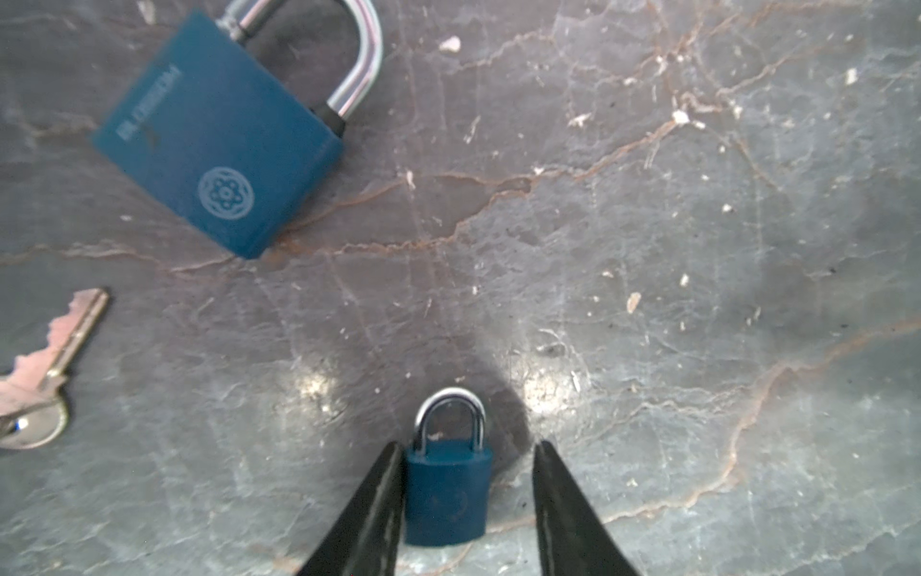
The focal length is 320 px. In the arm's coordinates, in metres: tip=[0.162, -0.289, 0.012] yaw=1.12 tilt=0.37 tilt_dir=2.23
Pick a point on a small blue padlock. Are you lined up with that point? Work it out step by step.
Small blue padlock: at (447, 490)
Spot straight below the gripper: (463, 464)
Offset right in the image ≈ -0.005 m
Offset up in the image ≈ -0.003 m
Image right, in the arm's axes = (cos(yaw), sin(yaw)) = (cos(1.12), sin(1.12)) = (0.436, 0.900)
Image up, in the arm's axes = (-sin(yaw), cos(yaw)) = (-0.900, 0.436)
Move = offset right × image right + offset up × image up = -0.005 × (0.436, 0.900) + (-0.003) × (-0.900, 0.436) = (0.001, -0.006) m
Target = tip + move = (0.162, -0.289) + (0.001, -0.006) = (0.163, -0.295) m
Length of the move = √(0.001² + (-0.006)²) = 0.006 m
Lined up (within 0.02 m)? 0.006 < 0.02, so yes
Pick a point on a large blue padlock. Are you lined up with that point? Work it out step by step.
Large blue padlock: at (219, 145)
Spot straight below the gripper: (463, 464)
Offset right in the image ≈ -0.053 m
Offset up in the image ≈ 0.080 m
Image right, in the arm's axes = (cos(yaw), sin(yaw)) = (cos(1.12), sin(1.12)) = (0.436, 0.900)
Image up, in the arm's axes = (-sin(yaw), cos(yaw)) = (-0.900, 0.436)
Move = offset right × image right + offset up × image up = -0.053 × (0.436, 0.900) + 0.080 × (-0.900, 0.436) = (-0.095, -0.013) m
Target = tip + move = (0.162, -0.289) + (-0.095, -0.013) = (0.067, -0.302) m
Length of the move = √((-0.095)² + (-0.013)²) = 0.096 m
Lined up (within 0.02 m)? 0.096 ≥ 0.02, so no
